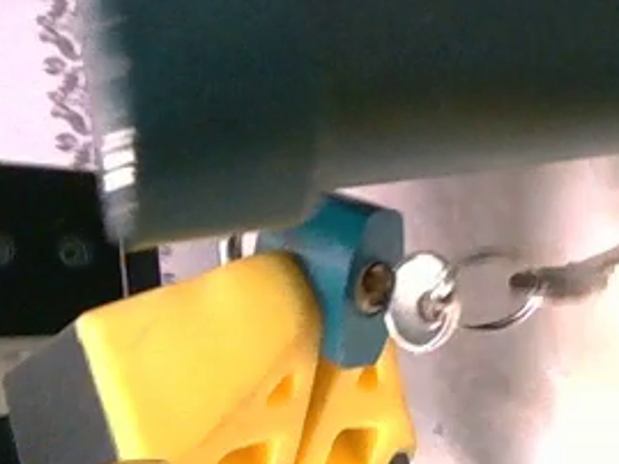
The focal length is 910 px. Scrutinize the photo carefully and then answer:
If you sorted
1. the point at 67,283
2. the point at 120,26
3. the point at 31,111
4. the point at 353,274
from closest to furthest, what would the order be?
the point at 120,26 < the point at 353,274 < the point at 67,283 < the point at 31,111

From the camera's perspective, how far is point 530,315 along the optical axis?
0.188 metres

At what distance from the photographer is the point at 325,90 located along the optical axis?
0.067 meters

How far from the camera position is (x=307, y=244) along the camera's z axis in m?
0.143

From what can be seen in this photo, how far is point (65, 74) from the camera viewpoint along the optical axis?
0.726 m

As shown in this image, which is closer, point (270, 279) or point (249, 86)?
point (249, 86)

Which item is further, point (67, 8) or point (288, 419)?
point (67, 8)

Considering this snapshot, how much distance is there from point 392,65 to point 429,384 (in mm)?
207

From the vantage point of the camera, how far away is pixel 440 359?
252 millimetres

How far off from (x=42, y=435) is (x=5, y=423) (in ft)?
0.131

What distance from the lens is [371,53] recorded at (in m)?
0.068

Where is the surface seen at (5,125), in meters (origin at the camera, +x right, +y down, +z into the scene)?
(-0.226, -0.082, 0.717)

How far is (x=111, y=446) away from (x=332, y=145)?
8.5 centimetres

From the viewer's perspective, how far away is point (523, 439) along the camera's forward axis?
0.665ft

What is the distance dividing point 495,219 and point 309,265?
0.068 meters

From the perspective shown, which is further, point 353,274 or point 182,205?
point 353,274

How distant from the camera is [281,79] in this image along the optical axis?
66mm

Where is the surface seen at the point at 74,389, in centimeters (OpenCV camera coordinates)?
(-3.6, 2.4, 14.9)

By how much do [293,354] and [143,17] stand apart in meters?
0.082

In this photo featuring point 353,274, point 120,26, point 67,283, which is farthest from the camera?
point 67,283

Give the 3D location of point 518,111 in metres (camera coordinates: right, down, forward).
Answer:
(0.017, -0.010, 0.074)

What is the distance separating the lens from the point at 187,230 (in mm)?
73

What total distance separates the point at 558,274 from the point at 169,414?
7.9 cm
